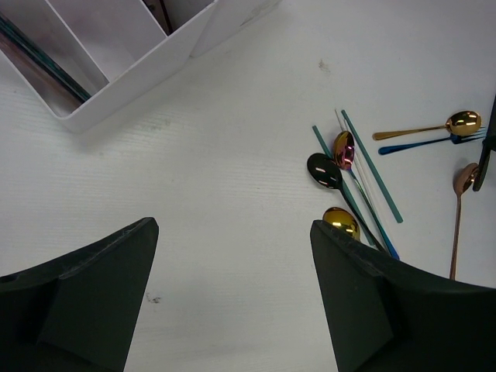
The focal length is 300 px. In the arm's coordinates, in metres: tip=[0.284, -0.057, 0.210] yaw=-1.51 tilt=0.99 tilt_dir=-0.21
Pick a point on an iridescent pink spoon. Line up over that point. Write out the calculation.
Iridescent pink spoon: at (343, 149)
Going straight down, the gripper lands at: (172, 214)
Offset right in the image ≈ 0.208 m
Offset up in the image ≈ 0.081 m
Image right, in the arm's axes = (cos(yaw), sin(yaw)) = (cos(-1.51), sin(-1.51)) = (0.061, -0.998)
Image up, in the arm's axes = (-sin(yaw), cos(yaw)) = (0.998, 0.061)
Move = offset right × image right + offset up × image up = 0.208 × (0.061, -0.998) + 0.081 × (0.998, 0.061) = (0.094, -0.203) m
New position = tip + move = (0.284, -0.057) + (0.094, -0.203) = (0.378, -0.260) m
Length of the move = √(0.094² + (-0.203)²) = 0.224 m
Lined up before the move (within 0.02 m)? 0.224 ≥ 0.02, so no
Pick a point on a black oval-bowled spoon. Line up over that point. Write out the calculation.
Black oval-bowled spoon: at (324, 170)
Going straight down, the gripper lands at: (172, 214)
Offset right in the image ≈ 0.187 m
Offset up in the image ≈ 0.054 m
Image right, in the arm's axes = (cos(yaw), sin(yaw)) = (cos(-1.51), sin(-1.51)) = (0.061, -0.998)
Image up, in the arm's axes = (-sin(yaw), cos(yaw)) = (0.998, 0.061)
Move = offset right × image right + offset up × image up = 0.187 × (0.061, -0.998) + 0.054 × (0.998, 0.061) = (0.065, -0.183) m
New position = tip + move = (0.284, -0.057) + (0.065, -0.183) = (0.349, -0.240) m
Length of the move = √(0.065² + (-0.183)²) = 0.194 m
Lined up before the move (within 0.02 m)? 0.194 ≥ 0.02, so no
